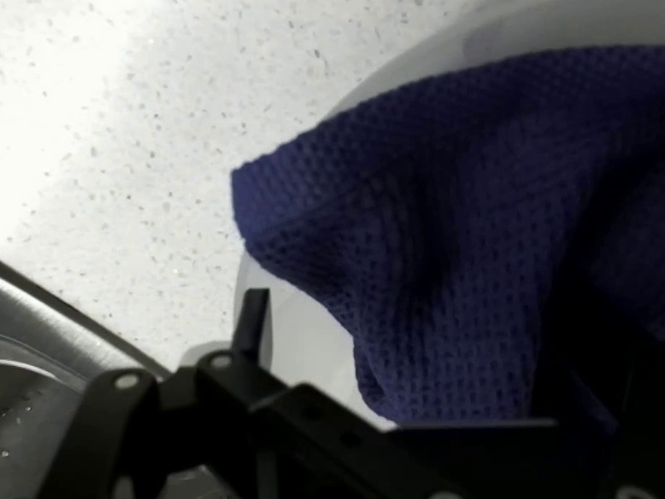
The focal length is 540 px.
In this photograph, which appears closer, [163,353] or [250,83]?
[250,83]

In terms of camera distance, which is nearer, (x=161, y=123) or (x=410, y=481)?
(x=410, y=481)

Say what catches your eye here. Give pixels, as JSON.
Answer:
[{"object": "blue cloth", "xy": [462, 230]}]

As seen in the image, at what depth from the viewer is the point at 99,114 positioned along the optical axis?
205 millimetres

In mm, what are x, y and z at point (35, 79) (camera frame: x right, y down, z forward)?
(-113, -65, 200)

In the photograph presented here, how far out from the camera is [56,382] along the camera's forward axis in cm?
26.5

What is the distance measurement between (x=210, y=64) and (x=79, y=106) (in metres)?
0.055

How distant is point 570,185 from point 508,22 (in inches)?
3.03

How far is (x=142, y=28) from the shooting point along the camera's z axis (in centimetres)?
19.2

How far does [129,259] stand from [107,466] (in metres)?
0.160

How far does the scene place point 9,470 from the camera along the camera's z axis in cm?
29.6

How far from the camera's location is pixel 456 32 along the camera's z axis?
0.189 meters

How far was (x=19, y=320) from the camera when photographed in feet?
0.811

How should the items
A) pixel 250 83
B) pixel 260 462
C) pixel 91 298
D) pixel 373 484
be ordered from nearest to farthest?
pixel 373 484, pixel 260 462, pixel 250 83, pixel 91 298

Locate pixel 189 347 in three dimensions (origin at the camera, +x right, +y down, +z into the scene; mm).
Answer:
(-68, 47, 253)

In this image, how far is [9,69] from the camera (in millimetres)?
198

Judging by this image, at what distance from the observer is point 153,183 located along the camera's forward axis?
0.217 meters
